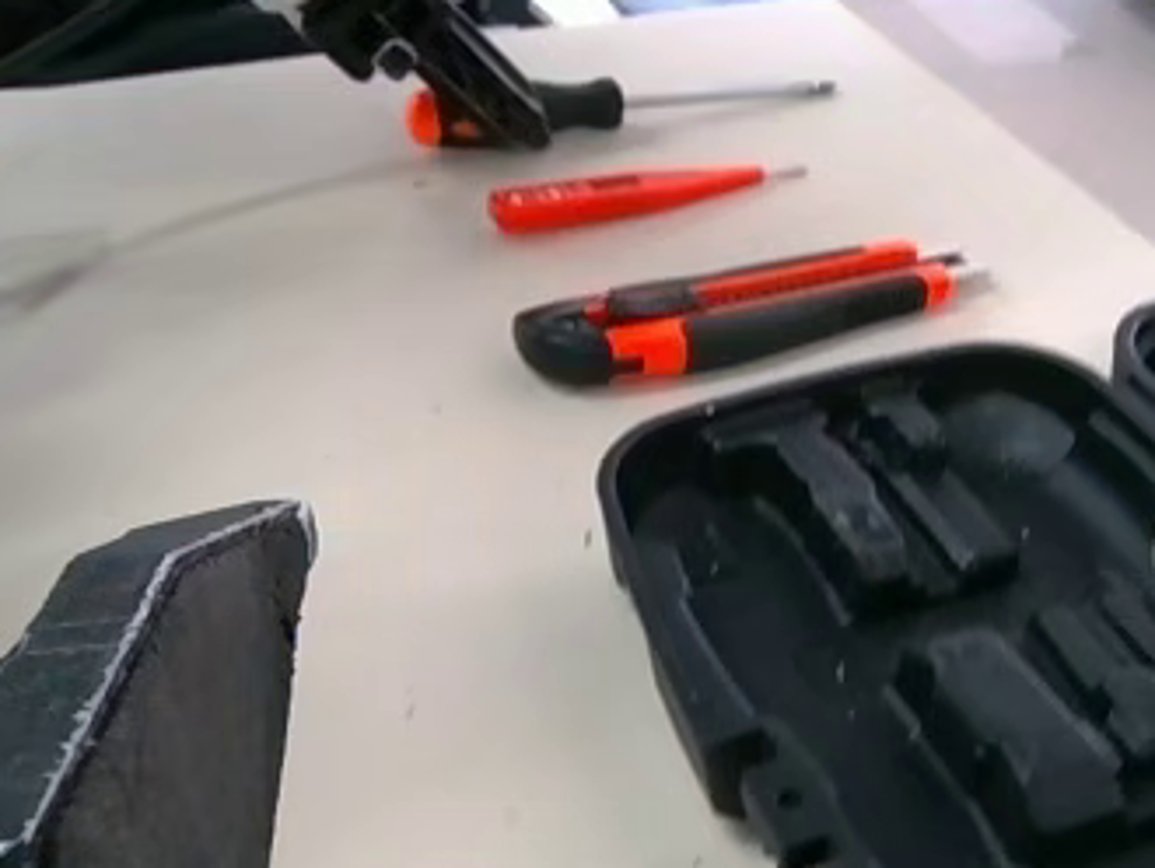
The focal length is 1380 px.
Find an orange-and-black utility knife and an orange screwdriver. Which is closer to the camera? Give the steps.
Orange-and-black utility knife: pixel (691, 323), depth ~ 39.8 cm
Orange screwdriver: pixel (537, 208), depth ~ 46.1 cm
Compare the depths: 39.8 < 46.1
Answer: orange-and-black utility knife
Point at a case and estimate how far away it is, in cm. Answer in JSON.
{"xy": [887, 565], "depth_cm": 29.9}
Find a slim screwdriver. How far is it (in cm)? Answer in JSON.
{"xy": [600, 103], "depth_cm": 51.5}
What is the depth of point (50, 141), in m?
0.53
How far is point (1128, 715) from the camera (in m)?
0.26
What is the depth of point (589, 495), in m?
0.36
